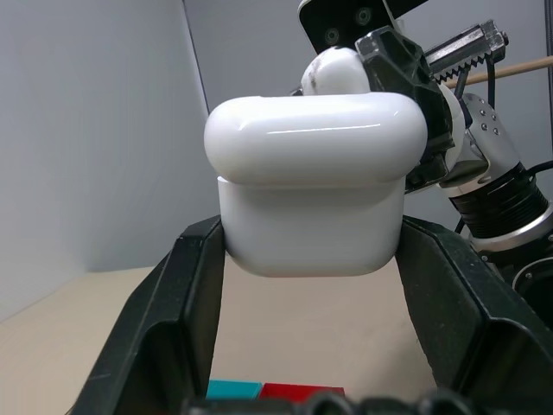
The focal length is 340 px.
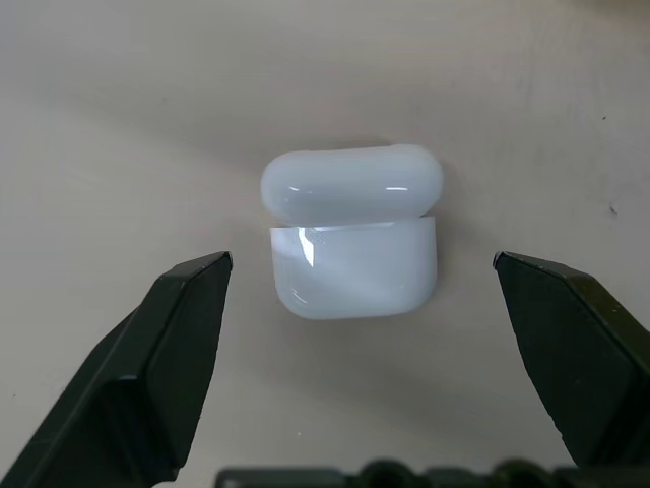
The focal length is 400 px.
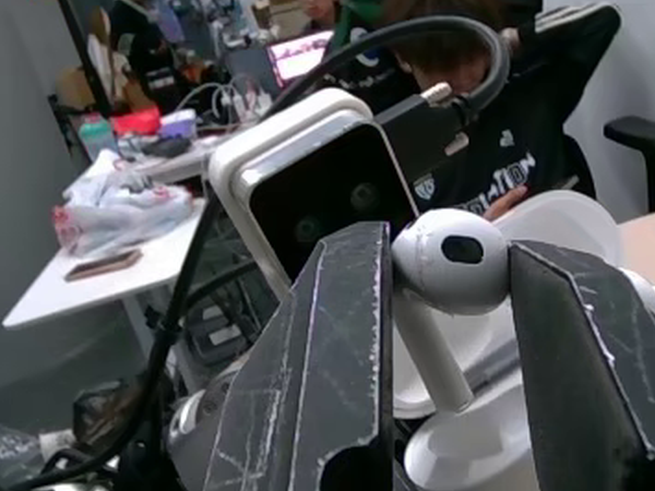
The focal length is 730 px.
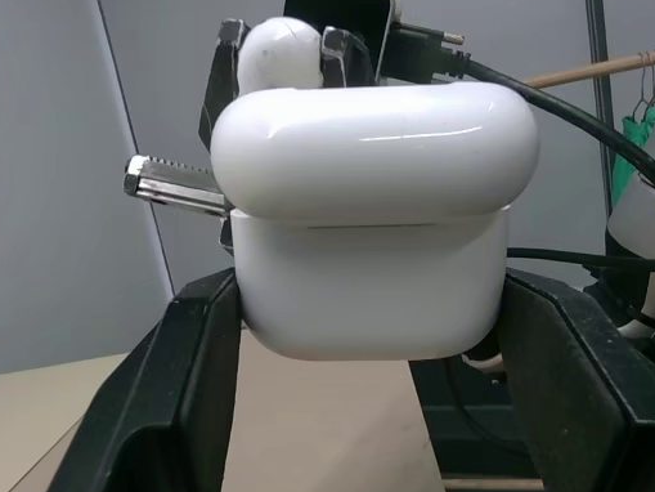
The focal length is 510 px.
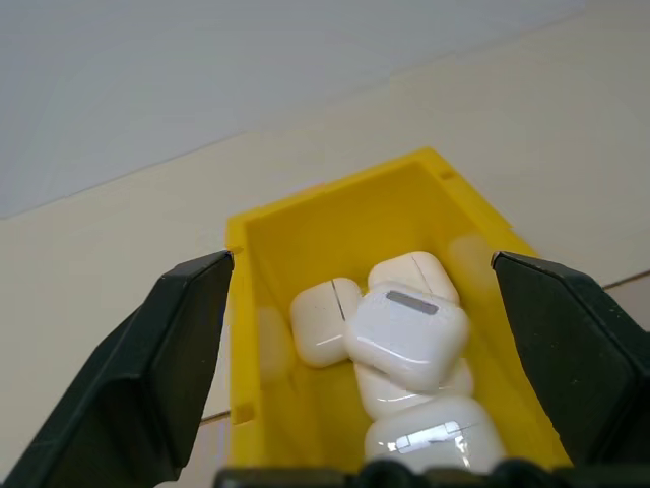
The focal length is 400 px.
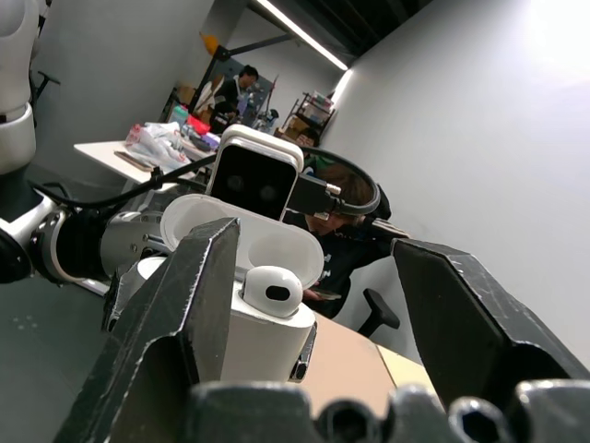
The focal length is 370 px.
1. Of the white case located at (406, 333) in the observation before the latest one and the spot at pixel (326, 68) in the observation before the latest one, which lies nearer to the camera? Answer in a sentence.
Between the spot at pixel (326, 68) in the observation before the latest one and the white case located at (406, 333) in the observation before the latest one, the nearer to the camera turns out to be the white case located at (406, 333) in the observation before the latest one.
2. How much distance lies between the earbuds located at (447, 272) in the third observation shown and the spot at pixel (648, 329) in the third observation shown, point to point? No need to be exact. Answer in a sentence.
The 3D distance between the earbuds located at (447, 272) in the third observation shown and the spot at pixel (648, 329) in the third observation shown comes to 33 mm.
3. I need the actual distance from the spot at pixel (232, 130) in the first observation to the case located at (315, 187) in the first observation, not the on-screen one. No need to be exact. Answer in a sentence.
The Euclidean distance from the spot at pixel (232, 130) in the first observation to the case located at (315, 187) in the first observation measures 23 mm.
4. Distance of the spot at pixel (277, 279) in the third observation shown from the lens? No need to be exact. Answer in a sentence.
From where the picture was taken, the spot at pixel (277, 279) in the third observation shown is about 201 mm away.
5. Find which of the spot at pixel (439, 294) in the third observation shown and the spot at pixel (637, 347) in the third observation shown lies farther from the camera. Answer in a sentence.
Between the spot at pixel (439, 294) in the third observation shown and the spot at pixel (637, 347) in the third observation shown, the one lying at greater depth is the spot at pixel (439, 294) in the third observation shown.
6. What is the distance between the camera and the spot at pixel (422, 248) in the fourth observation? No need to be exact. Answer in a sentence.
The camera depth at the spot at pixel (422, 248) in the fourth observation is 85 mm.
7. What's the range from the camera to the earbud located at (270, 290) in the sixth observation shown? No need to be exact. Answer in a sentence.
The photo places the earbud located at (270, 290) in the sixth observation shown at a depth of 141 mm.
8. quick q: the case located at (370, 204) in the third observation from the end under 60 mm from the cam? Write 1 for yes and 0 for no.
0
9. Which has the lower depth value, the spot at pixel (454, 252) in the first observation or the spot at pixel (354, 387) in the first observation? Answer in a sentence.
Comparing the spot at pixel (454, 252) in the first observation and the spot at pixel (354, 387) in the first observation, the smaller distance from the camera belongs to the spot at pixel (454, 252) in the first observation.
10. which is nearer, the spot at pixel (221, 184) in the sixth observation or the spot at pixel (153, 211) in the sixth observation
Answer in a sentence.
The nearer to the camera, of the spot at pixel (221, 184) in the sixth observation and the spot at pixel (153, 211) in the sixth observation, is the spot at pixel (221, 184) in the sixth observation.
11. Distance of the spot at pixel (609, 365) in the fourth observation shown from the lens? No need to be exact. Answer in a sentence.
The depth of the spot at pixel (609, 365) in the fourth observation shown is 64 mm.
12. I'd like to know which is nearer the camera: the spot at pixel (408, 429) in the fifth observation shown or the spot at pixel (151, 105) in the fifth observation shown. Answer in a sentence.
Comparing the spot at pixel (408, 429) in the fifth observation shown and the spot at pixel (151, 105) in the fifth observation shown, the smaller distance from the camera belongs to the spot at pixel (408, 429) in the fifth observation shown.
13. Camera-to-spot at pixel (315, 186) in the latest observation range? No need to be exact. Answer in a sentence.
The estimated depth of the spot at pixel (315, 186) in the latest observation from the camera is 194 mm.
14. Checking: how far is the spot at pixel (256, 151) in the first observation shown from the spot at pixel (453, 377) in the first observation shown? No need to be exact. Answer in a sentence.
As the crow flies, the spot at pixel (256, 151) in the first observation shown to the spot at pixel (453, 377) in the first observation shown is 59 mm.
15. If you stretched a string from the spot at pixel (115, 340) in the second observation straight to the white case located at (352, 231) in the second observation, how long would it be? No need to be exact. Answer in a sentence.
The real-world distance between the spot at pixel (115, 340) in the second observation and the white case located at (352, 231) in the second observation is approximately 64 mm.
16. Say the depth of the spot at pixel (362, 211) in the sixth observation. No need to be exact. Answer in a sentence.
From the lens, the spot at pixel (362, 211) in the sixth observation is about 217 mm away.
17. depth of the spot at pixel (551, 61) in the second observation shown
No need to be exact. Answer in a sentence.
Measured from the camera, the spot at pixel (551, 61) in the second observation shown is 119 mm away.
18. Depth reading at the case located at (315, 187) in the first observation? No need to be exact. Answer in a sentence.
The depth of the case located at (315, 187) in the first observation is 80 mm.
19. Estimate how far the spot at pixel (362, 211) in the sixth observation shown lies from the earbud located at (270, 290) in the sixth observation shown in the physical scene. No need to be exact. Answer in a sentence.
The distance of the earbud located at (270, 290) in the sixth observation shown from the spot at pixel (362, 211) in the sixth observation shown is about 97 mm.
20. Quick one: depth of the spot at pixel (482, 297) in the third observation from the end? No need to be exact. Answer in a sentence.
In camera coordinates, the spot at pixel (482, 297) in the third observation from the end has a depth of 86 mm.
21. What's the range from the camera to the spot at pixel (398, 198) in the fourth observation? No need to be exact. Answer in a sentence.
The spot at pixel (398, 198) in the fourth observation appears at a camera distance of 75 mm.
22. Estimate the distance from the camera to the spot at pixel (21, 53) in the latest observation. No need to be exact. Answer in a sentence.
The photo places the spot at pixel (21, 53) in the latest observation at a depth of 209 mm.
